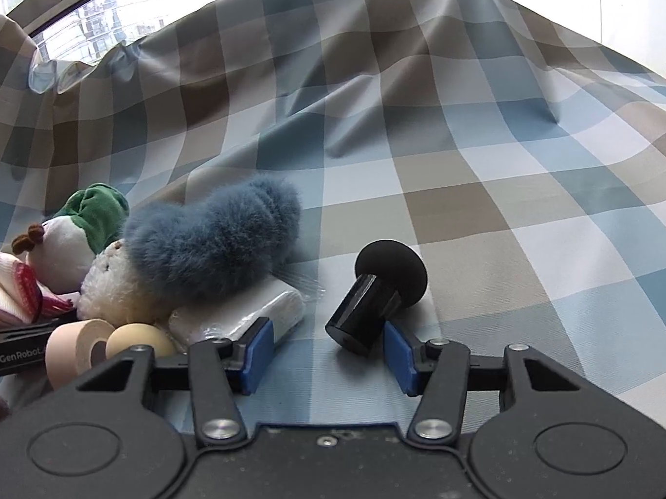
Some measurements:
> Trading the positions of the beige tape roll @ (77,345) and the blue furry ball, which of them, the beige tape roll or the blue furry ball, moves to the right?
the beige tape roll
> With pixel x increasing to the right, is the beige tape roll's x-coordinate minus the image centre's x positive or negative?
negative
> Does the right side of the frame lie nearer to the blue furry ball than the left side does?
no
